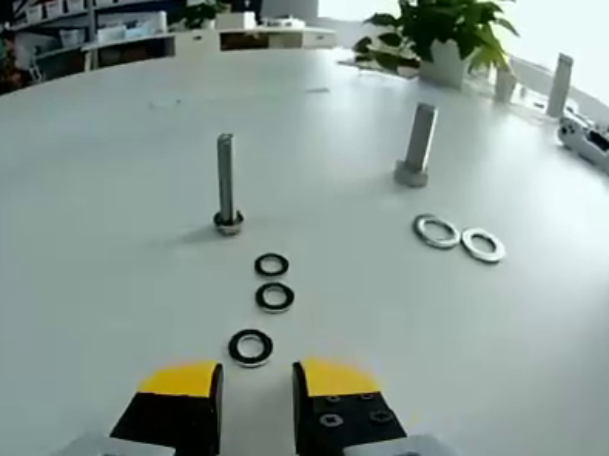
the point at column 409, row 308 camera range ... 0.153 m
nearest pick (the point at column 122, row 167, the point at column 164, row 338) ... the point at column 164, row 338
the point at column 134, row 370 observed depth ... 0.108 m
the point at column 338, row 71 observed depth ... 0.690 m
